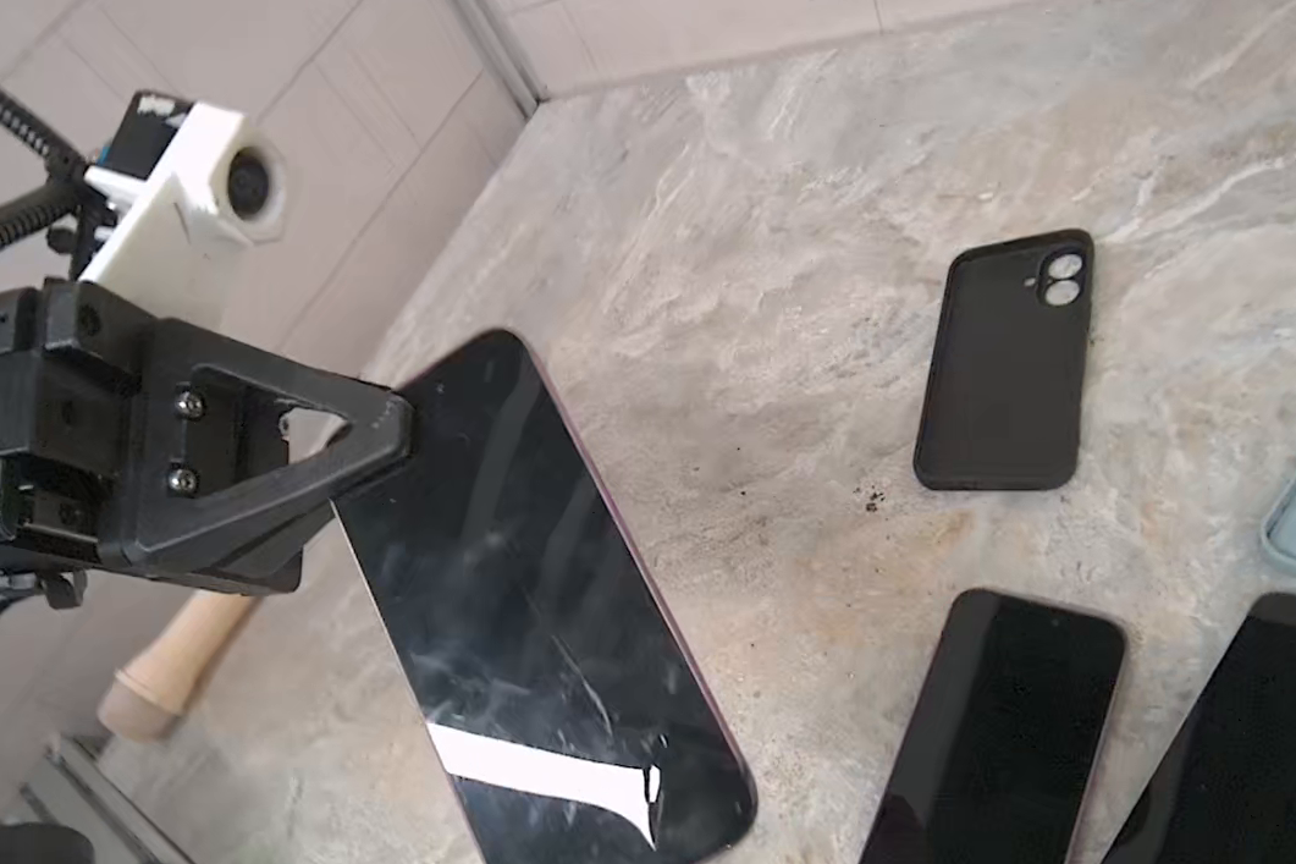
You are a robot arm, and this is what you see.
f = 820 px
Should the camera pan right to bring the black case at (1004, 364) to the centre of the shot? Yes.
If I flick the black case at (1004, 364) sideways toward whichever left-or-right border of the image is farthest, does it go right or left? Left.
